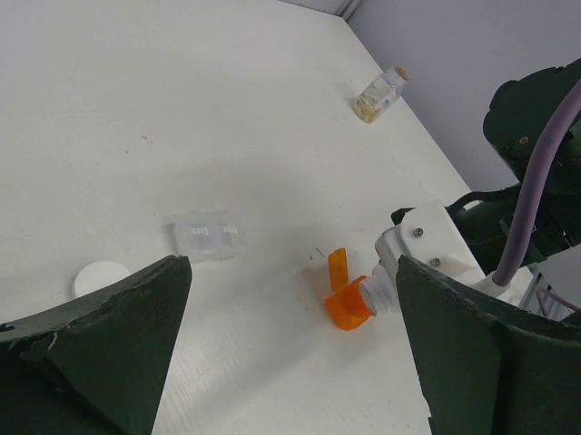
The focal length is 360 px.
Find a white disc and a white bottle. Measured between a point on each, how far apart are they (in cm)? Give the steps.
White disc: at (97, 275), depth ≈ 26.0 cm
White bottle: at (386, 88), depth ≈ 57.7 cm
Gap across the image ≈ 39.3 cm
Depth gap = 57.7 - 26.0 = 31.7 cm
Total distance = √(gap across the image² + depth gap²) = √(39.3² + 31.7²) = 50.5 cm
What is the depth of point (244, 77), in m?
0.488
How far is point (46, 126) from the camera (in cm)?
29.7
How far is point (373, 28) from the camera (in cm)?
82.4
